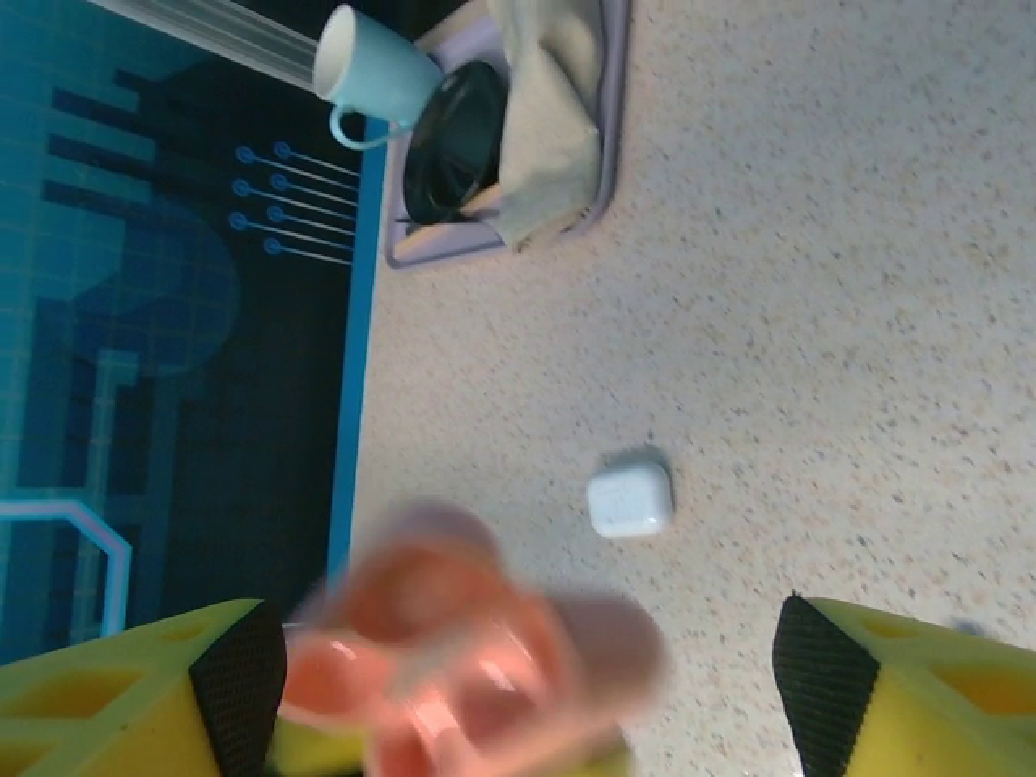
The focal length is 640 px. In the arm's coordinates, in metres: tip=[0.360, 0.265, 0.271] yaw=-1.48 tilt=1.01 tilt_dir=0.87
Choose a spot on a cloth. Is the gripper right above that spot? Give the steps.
Cloth: pixel (552, 36)
Spot straight below the gripper: (569, 623)
Offset right in the image ≈ -0.194 m
Offset up in the image ≈ 0.337 m
Image right, in the arm's axes = (cos(yaw), sin(yaw)) = (cos(-1.48), sin(-1.48)) = (0.091, -0.996)
Image up, in the arm's axes = (-sin(yaw), cos(yaw)) = (0.996, 0.091)
Move = offset right × image right + offset up × image up = -0.194 × (0.091, -0.996) + 0.337 × (0.996, 0.091) = (0.318, 0.224) m
Target = tip + move = (0.360, 0.265) + (0.318, 0.224) = (0.678, 0.489) m
Length of the move = √(0.318² + 0.224²) = 0.389 m
Lined up (within 0.02 m)? 0.389 ≥ 0.02, so no
